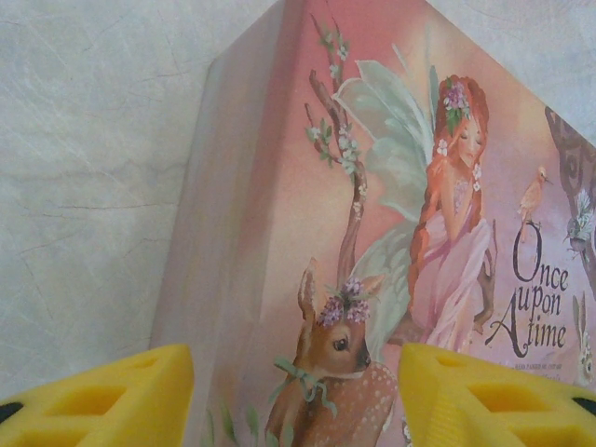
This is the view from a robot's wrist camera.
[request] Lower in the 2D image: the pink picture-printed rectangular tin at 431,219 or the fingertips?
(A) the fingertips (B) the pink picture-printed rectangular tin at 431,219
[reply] A
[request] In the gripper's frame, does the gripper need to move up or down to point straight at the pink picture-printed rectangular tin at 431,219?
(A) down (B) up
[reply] B
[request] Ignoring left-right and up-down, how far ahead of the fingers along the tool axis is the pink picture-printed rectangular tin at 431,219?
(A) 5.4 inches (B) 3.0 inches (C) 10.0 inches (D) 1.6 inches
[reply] D
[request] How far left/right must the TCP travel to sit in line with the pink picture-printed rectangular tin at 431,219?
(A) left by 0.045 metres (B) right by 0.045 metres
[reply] B
